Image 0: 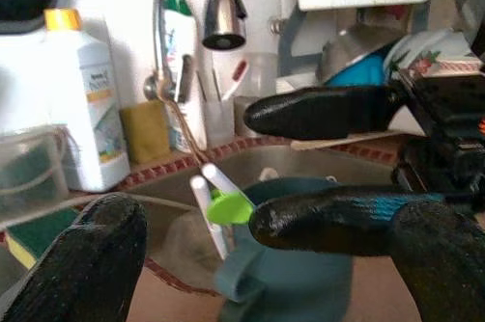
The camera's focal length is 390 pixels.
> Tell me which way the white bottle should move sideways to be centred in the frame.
right
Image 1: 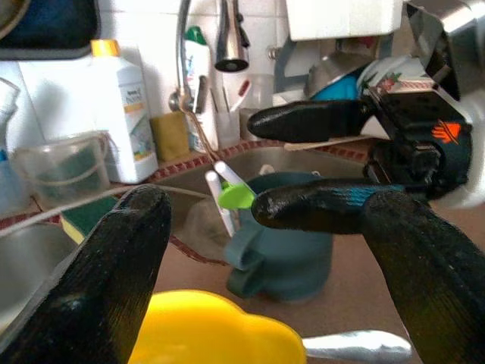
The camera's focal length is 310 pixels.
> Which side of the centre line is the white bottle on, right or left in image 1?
left
